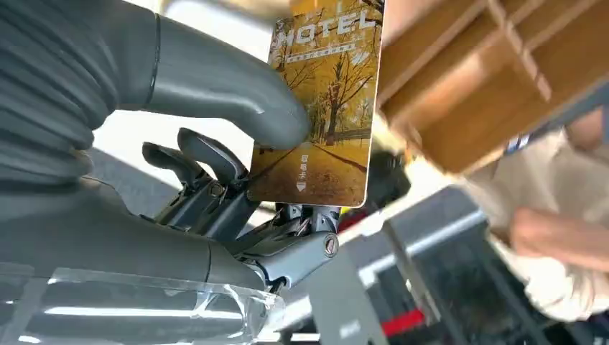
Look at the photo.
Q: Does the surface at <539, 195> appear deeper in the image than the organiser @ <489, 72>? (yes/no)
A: yes
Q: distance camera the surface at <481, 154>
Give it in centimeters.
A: 28 cm
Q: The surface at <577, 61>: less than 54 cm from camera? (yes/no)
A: yes
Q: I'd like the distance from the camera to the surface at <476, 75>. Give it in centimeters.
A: 29 cm
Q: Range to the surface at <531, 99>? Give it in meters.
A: 0.26 m
